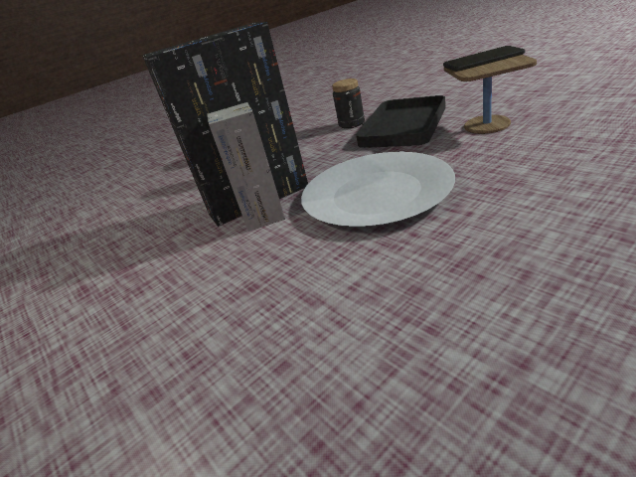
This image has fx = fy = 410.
What distance separates the jar at column 348, row 103 from the camera? I need it in millimetres.
Answer:
~986 millimeters
What distance separates the plate at column 378, row 189 from the camera? I need it in millimetres.
Answer:
~722 millimeters
What distance separates the box at column 246, row 165 from the camera? I need it in millimetres.
Answer:
~647 millimeters
What distance separates point column 415, row 38 from the camera? I need it in millimetres.
Answer:
~1818 millimeters
What distance separates point column 223, row 375 from the camera? I need it in millimetres.
Answer:
~452 millimeters
What distance separates point column 160, row 90 from the camera? I need it in millimetres.
Answer:
~623 millimeters
Give an estimate of the distance between point column 133, row 323 and the jar at column 348, row 103. I need it in millimetres.
Answer:
~692 millimeters
In terms of distance from the camera, does point column 133, row 323 exceed point column 597, row 266?
Answer:
yes
